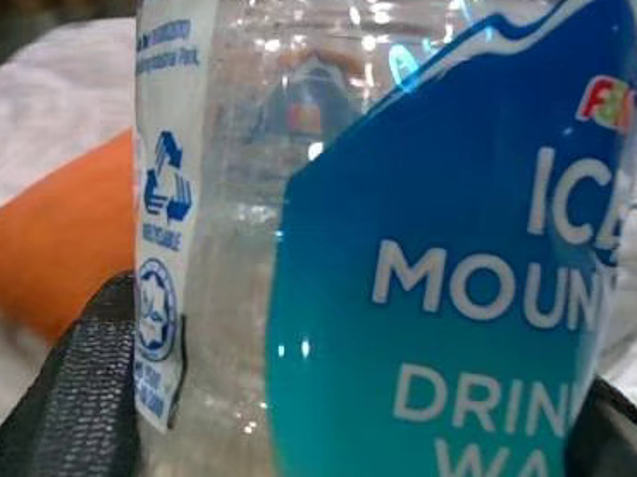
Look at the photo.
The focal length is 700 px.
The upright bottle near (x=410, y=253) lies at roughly 0.060 m from the camera.
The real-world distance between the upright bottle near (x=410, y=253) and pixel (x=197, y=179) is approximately 0.020 m.
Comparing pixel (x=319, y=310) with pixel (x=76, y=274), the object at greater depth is pixel (x=76, y=274).
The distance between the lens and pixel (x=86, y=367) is 0.067 m.
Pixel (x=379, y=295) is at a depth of 0.060 m.
